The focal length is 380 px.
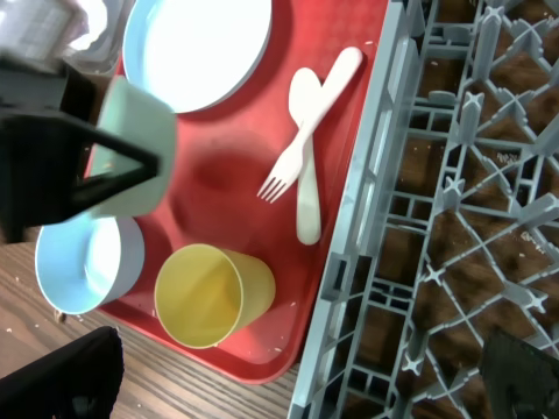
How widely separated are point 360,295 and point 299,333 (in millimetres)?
67

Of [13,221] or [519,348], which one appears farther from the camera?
[13,221]

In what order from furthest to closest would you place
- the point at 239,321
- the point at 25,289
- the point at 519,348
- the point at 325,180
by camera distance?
1. the point at 25,289
2. the point at 325,180
3. the point at 239,321
4. the point at 519,348

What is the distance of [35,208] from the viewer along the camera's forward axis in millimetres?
215

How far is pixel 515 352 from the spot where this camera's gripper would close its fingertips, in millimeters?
49

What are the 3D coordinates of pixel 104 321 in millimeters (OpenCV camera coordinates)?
(-191, 123, 423)

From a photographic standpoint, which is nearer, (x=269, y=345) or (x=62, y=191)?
(x=62, y=191)

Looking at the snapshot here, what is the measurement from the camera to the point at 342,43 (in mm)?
346

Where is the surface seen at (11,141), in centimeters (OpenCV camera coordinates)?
(-13.8, -3.5, 20.2)

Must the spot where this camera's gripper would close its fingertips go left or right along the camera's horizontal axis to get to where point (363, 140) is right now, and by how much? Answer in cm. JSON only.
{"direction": "right", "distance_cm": 4.6}

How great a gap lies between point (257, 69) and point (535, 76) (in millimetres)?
243

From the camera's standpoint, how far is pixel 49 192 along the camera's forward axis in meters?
0.22

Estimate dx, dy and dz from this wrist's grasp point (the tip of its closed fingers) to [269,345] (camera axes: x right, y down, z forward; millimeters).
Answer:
(-14, 87, 244)

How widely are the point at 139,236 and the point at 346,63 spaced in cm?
26.6

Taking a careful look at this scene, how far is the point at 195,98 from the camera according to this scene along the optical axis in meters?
0.40

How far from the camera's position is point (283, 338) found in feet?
1.10

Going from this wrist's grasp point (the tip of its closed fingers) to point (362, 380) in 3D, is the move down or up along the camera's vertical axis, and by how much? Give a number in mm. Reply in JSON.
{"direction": "down", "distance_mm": 100}

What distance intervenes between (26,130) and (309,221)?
0.685ft

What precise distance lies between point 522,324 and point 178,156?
13.59 inches

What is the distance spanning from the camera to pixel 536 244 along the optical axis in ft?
0.85

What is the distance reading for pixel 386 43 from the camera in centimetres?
22.9

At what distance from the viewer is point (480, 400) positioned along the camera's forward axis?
0.26 m

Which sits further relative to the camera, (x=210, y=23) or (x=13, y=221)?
(x=210, y=23)

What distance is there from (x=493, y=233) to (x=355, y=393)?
0.530 feet

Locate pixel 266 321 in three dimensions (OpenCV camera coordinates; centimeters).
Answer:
(-1.2, 10.2, 34.3)

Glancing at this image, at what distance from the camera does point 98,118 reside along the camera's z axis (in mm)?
462

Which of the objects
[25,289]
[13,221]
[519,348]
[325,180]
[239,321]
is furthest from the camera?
[25,289]
